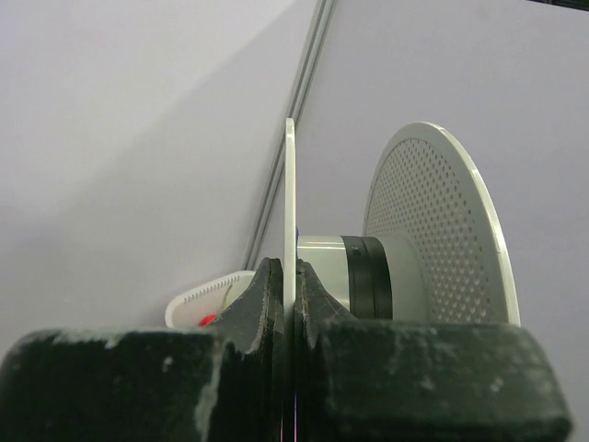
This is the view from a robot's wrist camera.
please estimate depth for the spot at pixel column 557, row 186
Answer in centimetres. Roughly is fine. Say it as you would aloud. sixty-five centimetres
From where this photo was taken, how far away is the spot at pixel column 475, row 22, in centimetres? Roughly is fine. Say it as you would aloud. sixty-eight centimetres
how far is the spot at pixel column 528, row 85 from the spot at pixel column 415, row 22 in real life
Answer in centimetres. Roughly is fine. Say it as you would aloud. twenty-six centimetres
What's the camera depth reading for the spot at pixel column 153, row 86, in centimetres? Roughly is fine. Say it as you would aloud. sixty centimetres
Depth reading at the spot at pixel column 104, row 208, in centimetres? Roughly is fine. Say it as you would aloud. sixty-three centimetres
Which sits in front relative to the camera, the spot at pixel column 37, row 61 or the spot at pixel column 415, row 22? the spot at pixel column 37, row 61
